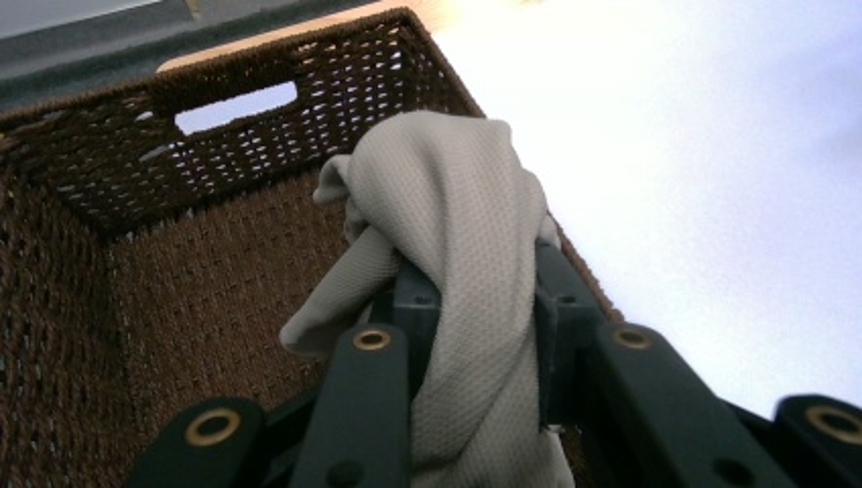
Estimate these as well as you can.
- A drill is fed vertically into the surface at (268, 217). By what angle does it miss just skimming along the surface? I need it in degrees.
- 89 degrees.
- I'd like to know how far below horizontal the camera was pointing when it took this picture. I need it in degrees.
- 64 degrees.
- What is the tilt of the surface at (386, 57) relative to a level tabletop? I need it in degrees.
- 88 degrees.
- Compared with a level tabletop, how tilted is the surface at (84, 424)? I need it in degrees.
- 88 degrees.
